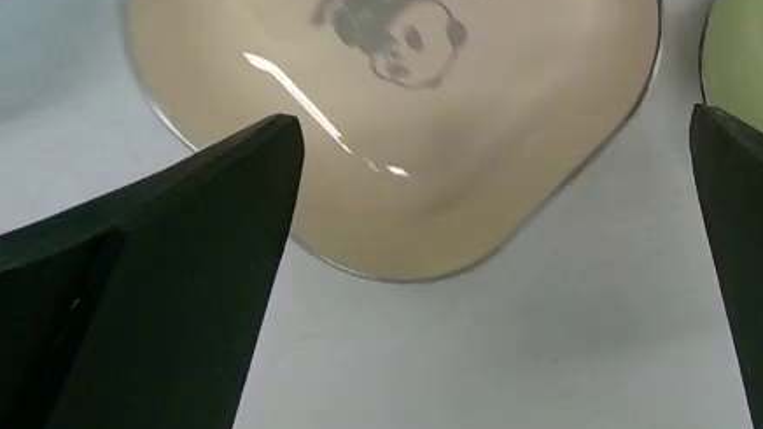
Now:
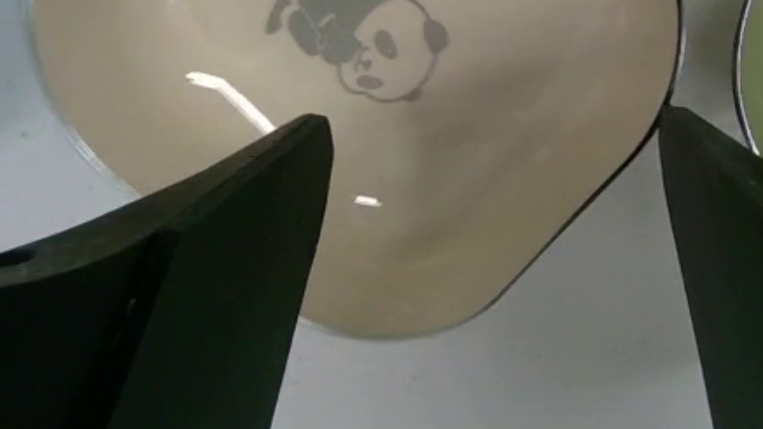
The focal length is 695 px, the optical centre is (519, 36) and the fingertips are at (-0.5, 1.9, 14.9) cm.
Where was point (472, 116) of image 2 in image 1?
[483, 101]
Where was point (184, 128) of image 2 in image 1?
[240, 102]
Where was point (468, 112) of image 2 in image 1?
[479, 98]
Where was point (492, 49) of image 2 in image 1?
[503, 46]
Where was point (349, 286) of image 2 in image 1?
[377, 240]
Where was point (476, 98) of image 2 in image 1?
[487, 87]
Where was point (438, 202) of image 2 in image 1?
[451, 173]
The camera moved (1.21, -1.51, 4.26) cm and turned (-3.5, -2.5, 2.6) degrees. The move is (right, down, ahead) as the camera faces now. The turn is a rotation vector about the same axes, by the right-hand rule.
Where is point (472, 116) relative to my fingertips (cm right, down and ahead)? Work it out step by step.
In image 1: (483, 101)
Lens distortion: small
With the camera's turn undone = (483, 101) rotated by (3.5, 2.5, -2.6) degrees = (515, 59)
Parallax in y = 59 − 116 = -57 px
Pixels from centre = 59 − 36 = 23 px
Depth = (focal length × move down − pixels from centre × move ahead) / parallax = (695 × (-1.51) − 23 × 4.26) / (-57) = (-1049.45 − 97.98) / (-57) = -1147.43 / (-57) = 20.1 cm
Right of the camera = (x − centre x) × depth / focal length = (472 − 519) × 20.1 / 695 = -1.4 cm
Down from the camera = (y − centre y) × depth / focal length = (116 − 36) × 20.1 / 695 = 2.3 cm
From the fingertips = (right, down, depth) − fingertips = (-1.4, 2.3, 20.1) − (-0.5, 1.9, 14.9) = (-0.9, 0.4, 5.2) cm
Between the fingers? no
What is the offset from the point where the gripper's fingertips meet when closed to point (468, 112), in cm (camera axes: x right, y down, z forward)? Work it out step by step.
In image 1: (479, 98)
Lens distortion: small
With the camera's turn undone = (479, 98) rotated by (3.5, 2.5, -2.6) degrees = (511, 56)
Parallax in y = 56 − 112 = -56 px
Pixels from centre = 56 − 36 = 20 px
Depth = (focal length × move down − pixels from centre × move ahead) / parallax = (695 × (-1.51) − 20 × 4.26) / (-56) = (-1049.45 − 85.2) / (-56) = -1134.65 / (-56) = 20.3 cm
Right of the camera = (x − centre x) × depth / focal length = (468 − 519) × 20.3 / 695 = -1.5 cm
Down from the camera = (y − centre y) × depth / focal length = (112 − 36) × 20.3 / 695 = 2.2 cm
From the fingertips = (right, down, depth) − fingertips = (-1.5, 2.2, 20.3) − (-0.5, 1.9, 14.9) = (-1.0, 0.3, 5.4) cm
Between the fingers? no
